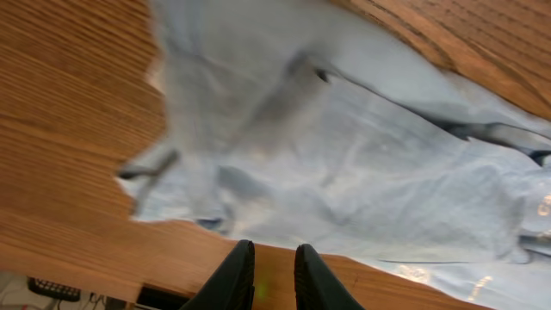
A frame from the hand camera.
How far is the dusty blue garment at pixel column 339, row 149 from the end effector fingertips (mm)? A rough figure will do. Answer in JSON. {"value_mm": 101}
